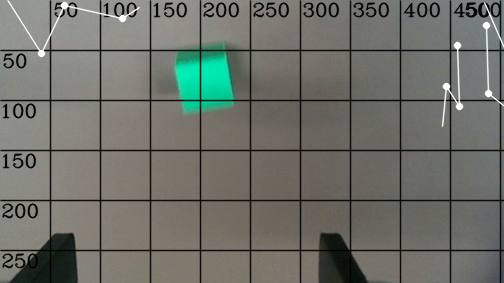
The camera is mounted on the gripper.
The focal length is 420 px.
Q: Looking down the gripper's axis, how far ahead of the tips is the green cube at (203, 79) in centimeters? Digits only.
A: 11.2
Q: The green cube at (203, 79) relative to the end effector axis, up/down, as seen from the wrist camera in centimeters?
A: 6.8 up
